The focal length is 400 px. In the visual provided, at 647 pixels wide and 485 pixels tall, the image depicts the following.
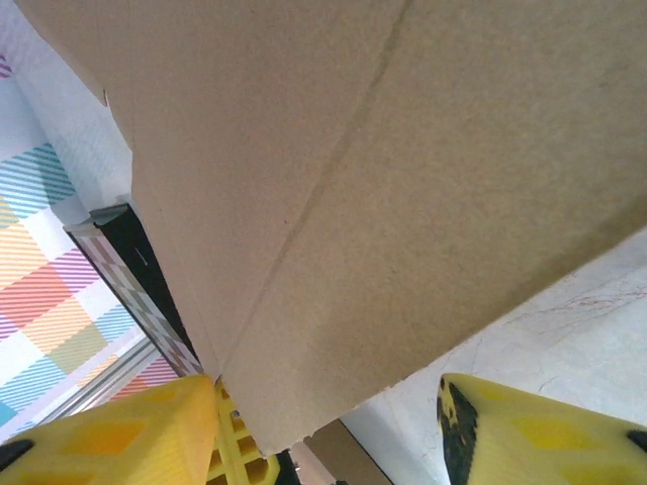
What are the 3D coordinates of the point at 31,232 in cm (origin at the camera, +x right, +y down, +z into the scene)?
(-40.1, -1.5, 54.9)

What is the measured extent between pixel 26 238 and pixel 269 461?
21.41 inches

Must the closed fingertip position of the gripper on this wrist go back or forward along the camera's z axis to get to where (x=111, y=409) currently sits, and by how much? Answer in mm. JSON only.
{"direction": "back", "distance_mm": 19}

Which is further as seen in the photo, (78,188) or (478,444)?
(78,188)

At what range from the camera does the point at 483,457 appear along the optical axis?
0.070 metres

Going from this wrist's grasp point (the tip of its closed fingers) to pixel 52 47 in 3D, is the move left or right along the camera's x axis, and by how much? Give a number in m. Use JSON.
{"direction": "left", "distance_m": 0.219}

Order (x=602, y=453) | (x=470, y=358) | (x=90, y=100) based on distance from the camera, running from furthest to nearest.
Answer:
(x=90, y=100), (x=470, y=358), (x=602, y=453)

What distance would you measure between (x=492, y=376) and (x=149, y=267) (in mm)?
378

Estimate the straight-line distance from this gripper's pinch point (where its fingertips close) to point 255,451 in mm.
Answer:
110

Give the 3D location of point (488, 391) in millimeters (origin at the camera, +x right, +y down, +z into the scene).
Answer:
(34, 30, 80)

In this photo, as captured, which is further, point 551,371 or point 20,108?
point 20,108

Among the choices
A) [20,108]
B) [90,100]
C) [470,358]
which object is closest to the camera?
[470,358]

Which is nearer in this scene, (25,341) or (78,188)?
(78,188)

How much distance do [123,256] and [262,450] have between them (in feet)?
1.084

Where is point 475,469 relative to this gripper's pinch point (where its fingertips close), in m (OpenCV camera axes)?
(0.028, 0.007, -0.020)

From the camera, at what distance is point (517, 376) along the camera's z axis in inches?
7.94

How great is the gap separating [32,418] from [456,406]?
904 mm

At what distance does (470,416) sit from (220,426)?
14.0 cm

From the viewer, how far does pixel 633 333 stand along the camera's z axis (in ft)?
0.484

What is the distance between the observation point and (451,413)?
86mm

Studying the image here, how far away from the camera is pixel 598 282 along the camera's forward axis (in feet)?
0.473

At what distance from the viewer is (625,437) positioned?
62 millimetres

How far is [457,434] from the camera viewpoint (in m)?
0.082

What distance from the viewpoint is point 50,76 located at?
369 millimetres

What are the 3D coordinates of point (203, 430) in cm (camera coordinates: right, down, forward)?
(-2.5, 4.1, 8.6)

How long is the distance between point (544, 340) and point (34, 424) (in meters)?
0.903

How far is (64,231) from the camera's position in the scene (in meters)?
0.587
